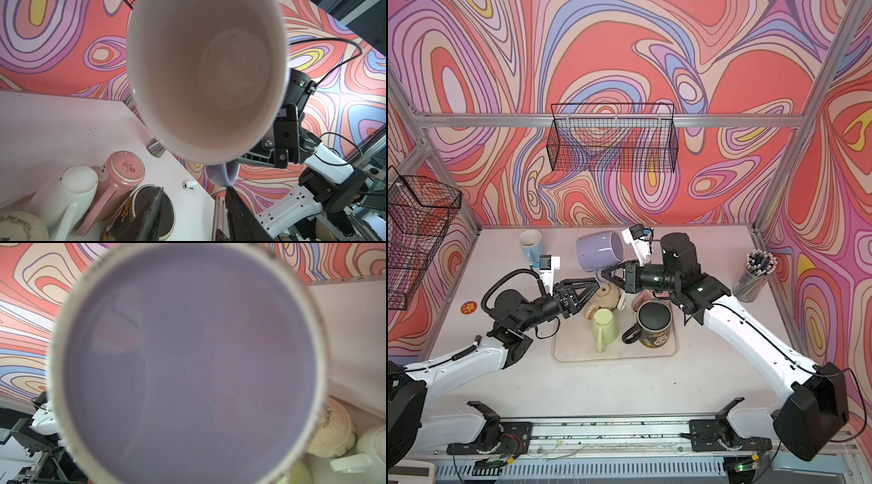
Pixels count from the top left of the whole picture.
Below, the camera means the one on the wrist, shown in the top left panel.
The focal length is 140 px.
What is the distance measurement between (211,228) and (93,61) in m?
0.75

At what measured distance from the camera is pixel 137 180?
28.1 centimetres

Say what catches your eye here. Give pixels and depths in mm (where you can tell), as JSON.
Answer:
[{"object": "pink mug", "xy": [128, 166], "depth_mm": 296}, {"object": "handle", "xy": [222, 175]}]

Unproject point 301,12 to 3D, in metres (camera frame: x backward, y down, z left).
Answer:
(-0.606, -0.448, -0.482)

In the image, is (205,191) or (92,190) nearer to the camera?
(92,190)

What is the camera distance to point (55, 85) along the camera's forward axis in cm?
47.4

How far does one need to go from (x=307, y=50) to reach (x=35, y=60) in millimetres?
1005

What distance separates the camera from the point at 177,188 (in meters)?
0.54

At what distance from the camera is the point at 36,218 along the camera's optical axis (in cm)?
17.4

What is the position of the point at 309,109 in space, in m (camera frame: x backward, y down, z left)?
(-0.623, -0.036, -0.534)

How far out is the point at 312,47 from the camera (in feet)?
1.98

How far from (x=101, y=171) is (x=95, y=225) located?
0.11m

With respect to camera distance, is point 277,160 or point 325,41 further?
point 325,41

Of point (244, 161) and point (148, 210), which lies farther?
point (244, 161)

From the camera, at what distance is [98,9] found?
0.43 meters

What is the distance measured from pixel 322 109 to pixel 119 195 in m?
0.83

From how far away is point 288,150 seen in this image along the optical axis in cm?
15.3

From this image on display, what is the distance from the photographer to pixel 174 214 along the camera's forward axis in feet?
0.95
